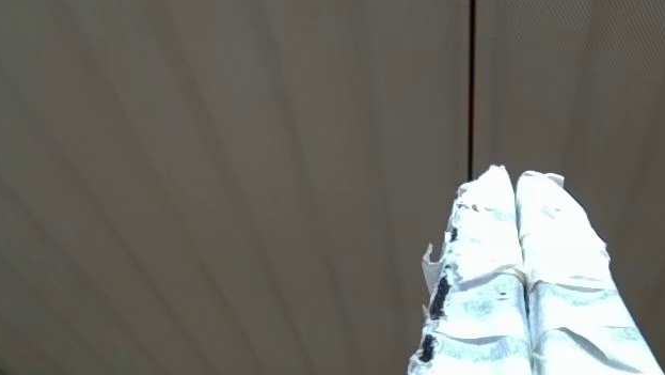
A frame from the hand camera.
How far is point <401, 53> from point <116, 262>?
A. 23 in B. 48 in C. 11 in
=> C
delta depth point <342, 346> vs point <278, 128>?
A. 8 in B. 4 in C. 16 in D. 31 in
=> A
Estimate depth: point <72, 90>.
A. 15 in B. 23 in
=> A
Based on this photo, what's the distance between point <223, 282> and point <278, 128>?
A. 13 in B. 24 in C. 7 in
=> C
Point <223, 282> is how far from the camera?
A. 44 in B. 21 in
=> B
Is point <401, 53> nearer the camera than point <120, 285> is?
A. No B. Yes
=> B
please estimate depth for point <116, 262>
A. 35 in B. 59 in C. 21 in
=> C
